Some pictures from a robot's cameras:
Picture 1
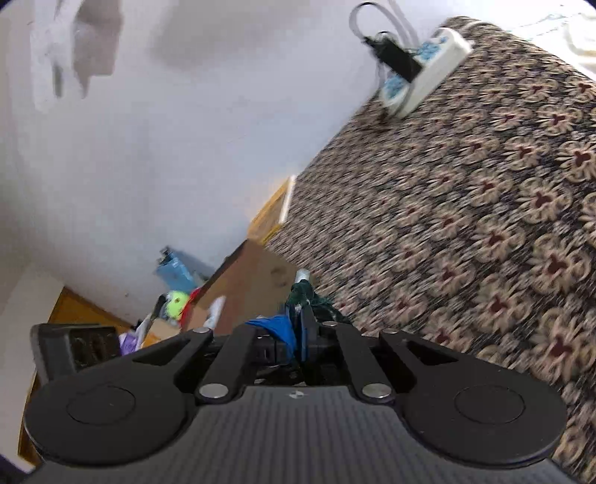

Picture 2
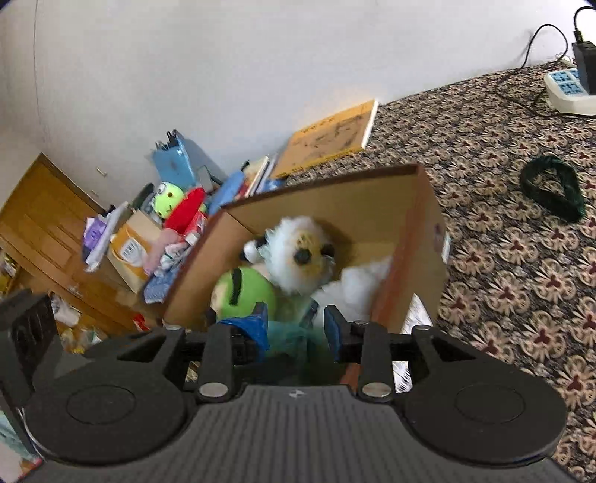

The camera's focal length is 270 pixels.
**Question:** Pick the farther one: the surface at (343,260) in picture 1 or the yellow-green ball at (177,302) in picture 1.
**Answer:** That would be the yellow-green ball at (177,302) in picture 1.

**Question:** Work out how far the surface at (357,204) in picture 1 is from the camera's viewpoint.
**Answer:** I'd say 36.9 centimetres.

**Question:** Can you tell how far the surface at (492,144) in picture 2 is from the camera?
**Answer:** I'd say 28.5 centimetres.

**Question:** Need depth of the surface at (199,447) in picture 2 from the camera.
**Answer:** The depth is 3.9 centimetres.

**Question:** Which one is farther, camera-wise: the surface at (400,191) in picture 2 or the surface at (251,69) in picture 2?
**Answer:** Farther: the surface at (251,69) in picture 2

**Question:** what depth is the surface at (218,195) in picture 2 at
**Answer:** Estimated at 71.6 centimetres.

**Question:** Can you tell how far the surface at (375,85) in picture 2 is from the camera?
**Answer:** Depth: 51.7 centimetres.

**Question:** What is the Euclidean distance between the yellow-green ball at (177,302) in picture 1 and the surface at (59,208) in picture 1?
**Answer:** Estimated: 86.6 centimetres.

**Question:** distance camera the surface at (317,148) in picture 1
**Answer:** I'd say 66.4 centimetres.

